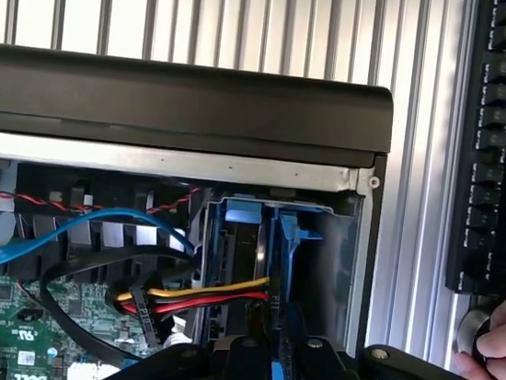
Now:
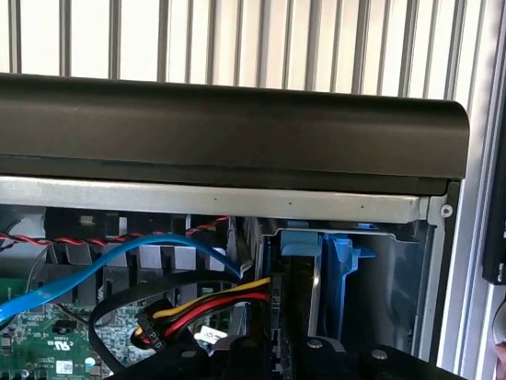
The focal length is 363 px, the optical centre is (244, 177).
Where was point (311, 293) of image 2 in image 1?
[254, 267]
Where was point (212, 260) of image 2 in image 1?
[171, 240]
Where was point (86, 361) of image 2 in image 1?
[49, 351]
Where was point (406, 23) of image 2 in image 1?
[373, 41]
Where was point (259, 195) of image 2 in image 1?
[203, 159]
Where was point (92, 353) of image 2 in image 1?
[55, 344]
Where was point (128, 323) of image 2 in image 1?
[94, 314]
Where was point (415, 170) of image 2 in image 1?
[345, 143]
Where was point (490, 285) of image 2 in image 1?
[453, 294]
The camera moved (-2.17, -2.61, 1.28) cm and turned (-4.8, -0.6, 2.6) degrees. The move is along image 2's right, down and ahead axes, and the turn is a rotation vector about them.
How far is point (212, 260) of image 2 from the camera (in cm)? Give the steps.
Same point in image 1: (171, 240)
Lens distortion: small
Corrected for the turn = (171, 240) rotated by (4.8, 0.6, -2.6) degrees = (178, 212)
Parallax in y = 212 - 260 = -48 px
Pixels from centre = 212 - 177 = 35 px
Depth = (focal length * move down - pixels from centre * move ahead) / parallax = (363 * (-2.61) - 35 * 1.28) / (-48) = (-947.43 - 44.8) / (-48) = -992.23 / (-48) = 20.7 cm
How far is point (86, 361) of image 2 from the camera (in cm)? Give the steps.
Same point in image 1: (49, 351)
Lens distortion: small
Corrected for the turn = (49, 351) rotated by (4.8, 0.6, -2.6) degrees = (68, 322)
Parallax in y = 322 - 361 = -39 px
Pixels from centre = 322 - 177 = 145 px
Depth = (focal length * move down - pixels from centre * move ahead) / parallax = (363 * (-2.61) - 145 * 1.28) / (-39) = (-947.43 - 185.6) / (-39) = -1133.03 / (-39) = 29.1 cm
